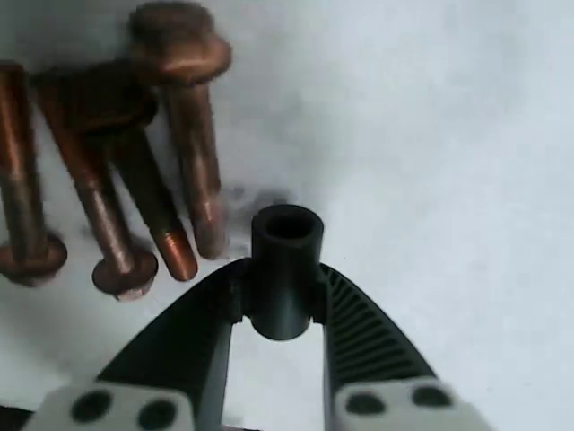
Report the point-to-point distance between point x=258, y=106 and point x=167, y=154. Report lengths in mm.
30
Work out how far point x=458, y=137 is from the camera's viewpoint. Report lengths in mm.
108
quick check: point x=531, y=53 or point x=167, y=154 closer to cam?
point x=531, y=53
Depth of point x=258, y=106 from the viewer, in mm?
105
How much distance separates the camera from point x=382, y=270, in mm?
147
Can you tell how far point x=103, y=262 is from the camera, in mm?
137
